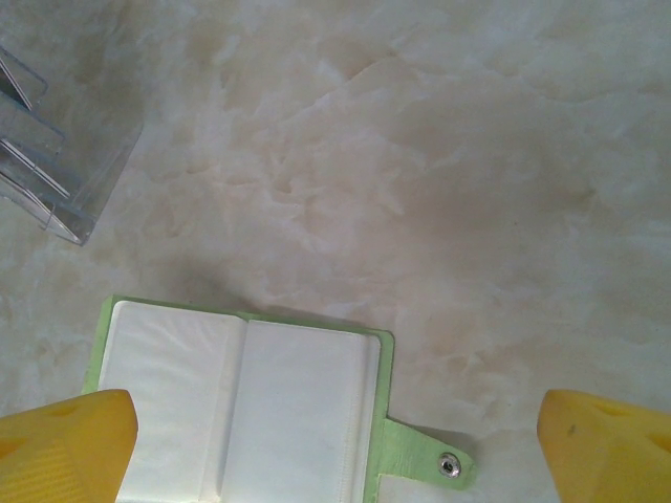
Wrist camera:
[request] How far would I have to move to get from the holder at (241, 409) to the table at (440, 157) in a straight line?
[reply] 166 millimeters
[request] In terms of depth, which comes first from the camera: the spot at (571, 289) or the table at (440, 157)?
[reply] the spot at (571, 289)
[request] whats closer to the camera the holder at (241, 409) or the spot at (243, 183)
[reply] the holder at (241, 409)
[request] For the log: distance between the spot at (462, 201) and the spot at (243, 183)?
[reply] 134 millimeters
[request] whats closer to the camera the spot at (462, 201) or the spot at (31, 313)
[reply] the spot at (462, 201)
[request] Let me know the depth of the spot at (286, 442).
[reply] 201 millimeters
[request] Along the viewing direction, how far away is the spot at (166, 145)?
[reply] 296 millimeters
